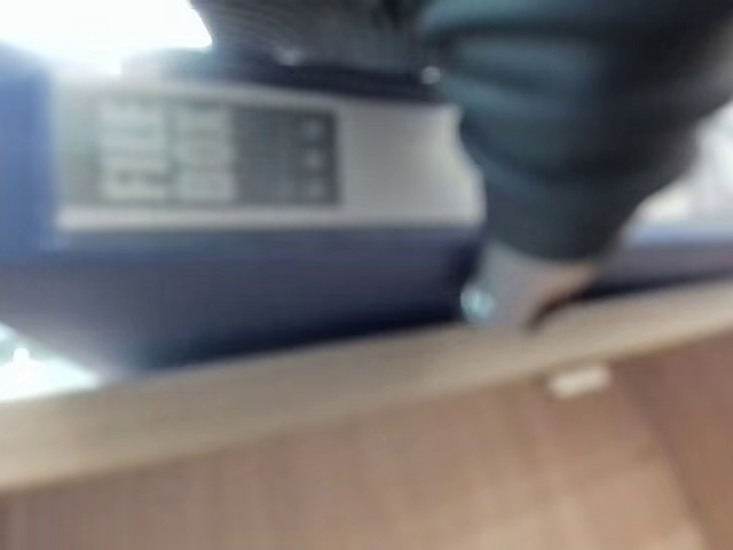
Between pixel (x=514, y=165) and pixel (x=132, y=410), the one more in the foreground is pixel (x=514, y=165).
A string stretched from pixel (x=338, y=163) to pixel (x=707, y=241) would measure 16.7 centimeters.
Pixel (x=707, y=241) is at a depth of 15.9 centimeters.
